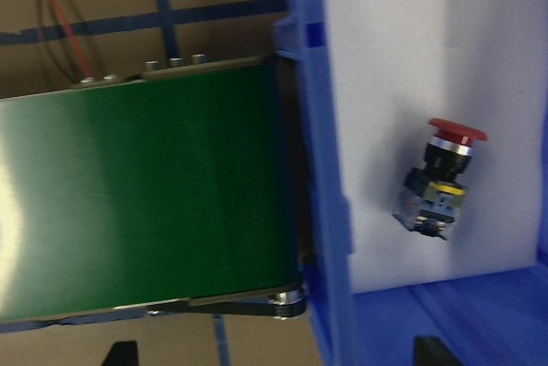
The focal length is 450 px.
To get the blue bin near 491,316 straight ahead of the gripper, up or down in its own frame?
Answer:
down
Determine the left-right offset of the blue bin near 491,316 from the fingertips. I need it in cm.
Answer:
16.7 centimeters to the right
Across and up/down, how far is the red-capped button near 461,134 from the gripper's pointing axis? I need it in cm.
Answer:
13.2 centimeters to the right, then 7.6 centimeters up
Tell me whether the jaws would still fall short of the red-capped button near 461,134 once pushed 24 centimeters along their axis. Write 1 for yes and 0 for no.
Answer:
0
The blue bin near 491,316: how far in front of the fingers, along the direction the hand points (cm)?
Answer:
15.6 centimeters
